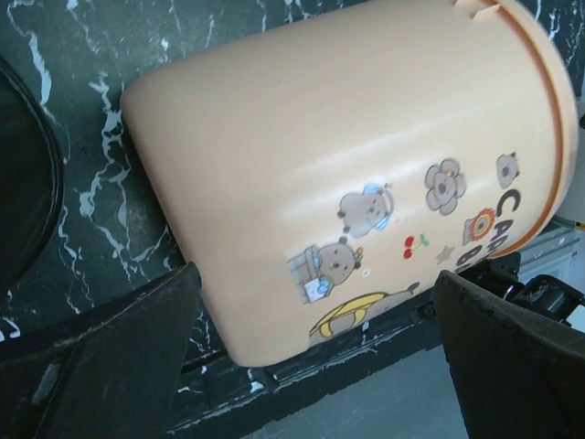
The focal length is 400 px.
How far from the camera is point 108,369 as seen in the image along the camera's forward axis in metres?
0.088

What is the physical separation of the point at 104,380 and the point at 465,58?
0.754 ft

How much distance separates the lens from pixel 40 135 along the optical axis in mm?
305

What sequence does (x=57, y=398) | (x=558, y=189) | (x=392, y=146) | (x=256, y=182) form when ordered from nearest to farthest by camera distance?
1. (x=57, y=398)
2. (x=256, y=182)
3. (x=392, y=146)
4. (x=558, y=189)

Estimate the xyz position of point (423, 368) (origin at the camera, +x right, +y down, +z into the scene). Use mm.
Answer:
(211, 238, 616)

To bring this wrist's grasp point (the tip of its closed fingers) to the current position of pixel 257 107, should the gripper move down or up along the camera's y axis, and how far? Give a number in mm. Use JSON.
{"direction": "up", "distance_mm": 76}

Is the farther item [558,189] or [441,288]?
[558,189]

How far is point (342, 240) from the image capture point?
0.217 m

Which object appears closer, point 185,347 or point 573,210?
point 185,347

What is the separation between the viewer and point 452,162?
22.7 centimetres

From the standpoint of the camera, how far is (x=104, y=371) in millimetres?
87

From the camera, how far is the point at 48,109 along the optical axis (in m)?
0.311

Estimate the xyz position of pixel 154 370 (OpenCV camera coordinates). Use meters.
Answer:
(-0.038, 0.042, 0.111)

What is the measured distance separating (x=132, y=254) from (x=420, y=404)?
53.0 cm

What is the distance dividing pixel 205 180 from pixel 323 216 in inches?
2.48

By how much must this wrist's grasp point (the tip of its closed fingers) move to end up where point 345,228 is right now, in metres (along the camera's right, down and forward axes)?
(0.021, -0.015, 0.068)

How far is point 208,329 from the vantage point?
0.422 m

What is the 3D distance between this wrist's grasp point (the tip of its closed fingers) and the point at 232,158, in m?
0.074

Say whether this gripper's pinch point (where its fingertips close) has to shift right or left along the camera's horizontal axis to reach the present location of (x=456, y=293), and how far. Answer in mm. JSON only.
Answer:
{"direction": "right", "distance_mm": 42}

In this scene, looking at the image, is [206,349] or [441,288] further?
[206,349]

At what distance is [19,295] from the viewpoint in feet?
1.097

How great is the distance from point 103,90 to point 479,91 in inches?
10.96

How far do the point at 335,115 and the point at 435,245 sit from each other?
0.333 ft

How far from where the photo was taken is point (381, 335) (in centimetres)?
55.0

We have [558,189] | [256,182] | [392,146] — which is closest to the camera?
[256,182]

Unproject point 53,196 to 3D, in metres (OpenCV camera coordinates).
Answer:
(-0.186, -0.018, 0.321)

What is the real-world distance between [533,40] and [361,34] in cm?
10.4
